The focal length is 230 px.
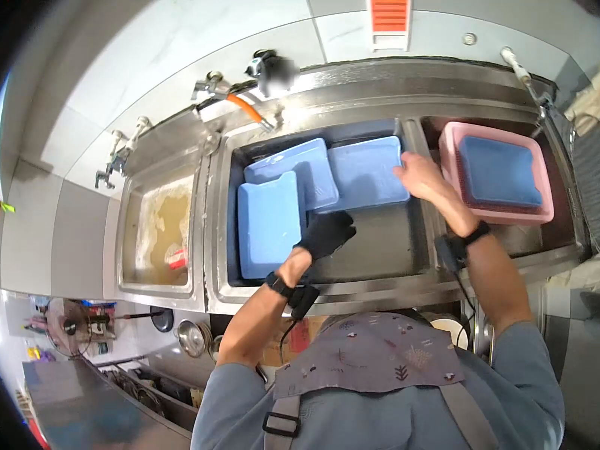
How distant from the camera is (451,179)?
49.5cm

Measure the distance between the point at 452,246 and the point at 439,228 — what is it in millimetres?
141

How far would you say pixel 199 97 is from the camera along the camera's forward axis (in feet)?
1.922

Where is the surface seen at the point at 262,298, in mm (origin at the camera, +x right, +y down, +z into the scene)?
(-66, 126, 382)

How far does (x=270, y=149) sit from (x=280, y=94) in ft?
0.626

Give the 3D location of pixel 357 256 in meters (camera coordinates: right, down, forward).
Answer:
(0.156, 0.086, 0.617)

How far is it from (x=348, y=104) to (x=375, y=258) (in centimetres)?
44.5

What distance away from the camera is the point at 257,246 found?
0.669 meters

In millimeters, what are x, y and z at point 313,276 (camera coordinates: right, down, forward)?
(35, 142, 627)

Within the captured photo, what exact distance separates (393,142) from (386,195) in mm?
160

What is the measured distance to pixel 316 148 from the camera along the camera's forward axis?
0.661 metres

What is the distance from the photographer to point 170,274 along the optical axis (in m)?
0.775

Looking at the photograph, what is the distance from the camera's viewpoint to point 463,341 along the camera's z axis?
74.6cm

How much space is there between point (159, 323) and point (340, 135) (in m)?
2.448

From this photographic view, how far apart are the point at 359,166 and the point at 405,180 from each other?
0.943 feet

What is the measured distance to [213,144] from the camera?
67.9 centimetres

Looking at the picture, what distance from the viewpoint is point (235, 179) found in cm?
68.1

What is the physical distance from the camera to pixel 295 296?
1.307ft
